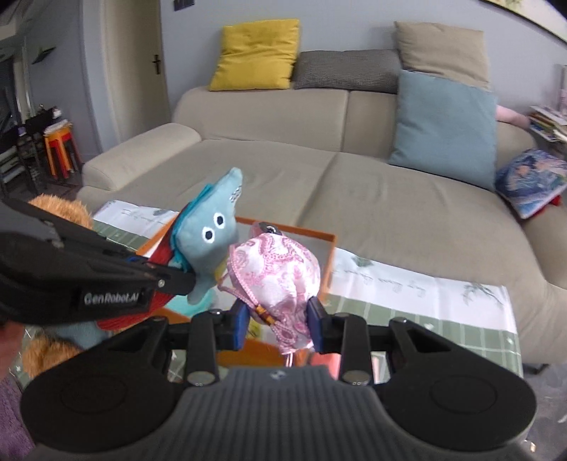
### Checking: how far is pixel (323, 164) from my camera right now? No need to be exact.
~36 in

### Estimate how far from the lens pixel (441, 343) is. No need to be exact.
~3 in

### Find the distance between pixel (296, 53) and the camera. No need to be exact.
~42 in

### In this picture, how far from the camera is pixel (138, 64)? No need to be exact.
~80 in

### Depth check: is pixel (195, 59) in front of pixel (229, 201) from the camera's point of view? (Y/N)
N

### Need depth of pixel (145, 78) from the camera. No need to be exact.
~87 in

